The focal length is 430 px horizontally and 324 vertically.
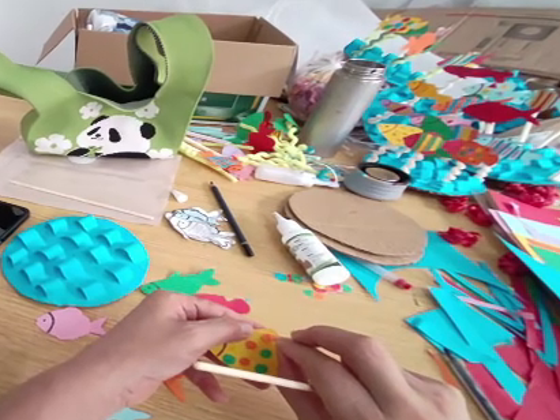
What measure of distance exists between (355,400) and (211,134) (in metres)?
0.531

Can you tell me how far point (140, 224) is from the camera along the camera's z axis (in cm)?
46.9

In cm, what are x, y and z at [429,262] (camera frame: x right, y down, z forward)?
(13.7, 6.9, 56.6)

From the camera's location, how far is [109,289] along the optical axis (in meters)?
0.372

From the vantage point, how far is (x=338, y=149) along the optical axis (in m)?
0.745

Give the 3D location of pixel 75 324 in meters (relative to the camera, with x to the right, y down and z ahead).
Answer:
(-0.165, 0.132, 0.337)

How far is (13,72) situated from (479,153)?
0.577m

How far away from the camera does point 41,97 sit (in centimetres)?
37.2

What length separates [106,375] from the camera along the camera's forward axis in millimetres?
234

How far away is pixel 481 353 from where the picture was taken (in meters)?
0.478

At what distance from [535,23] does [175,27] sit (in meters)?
0.769

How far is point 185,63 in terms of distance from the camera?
417 millimetres

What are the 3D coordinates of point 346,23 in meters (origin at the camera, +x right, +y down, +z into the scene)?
(0.128, -0.526, 1.014)

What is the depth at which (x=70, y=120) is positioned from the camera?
1.459 feet

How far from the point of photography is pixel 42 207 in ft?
1.419
